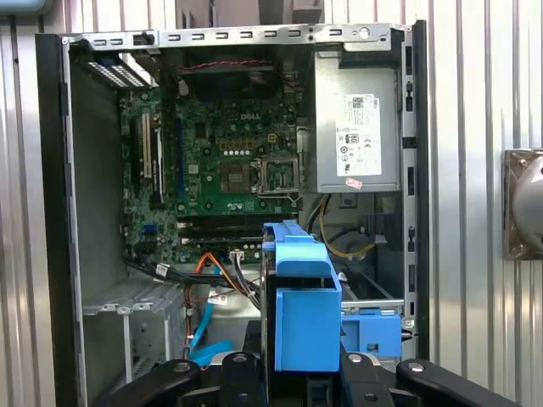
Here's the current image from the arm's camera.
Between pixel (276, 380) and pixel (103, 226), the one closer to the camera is pixel (276, 380).
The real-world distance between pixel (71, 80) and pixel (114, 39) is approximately 6 centimeters.
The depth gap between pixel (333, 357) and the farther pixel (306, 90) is 28 centimeters.
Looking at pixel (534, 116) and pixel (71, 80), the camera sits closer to pixel (71, 80).
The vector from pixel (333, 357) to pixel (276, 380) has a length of 2 centimeters.
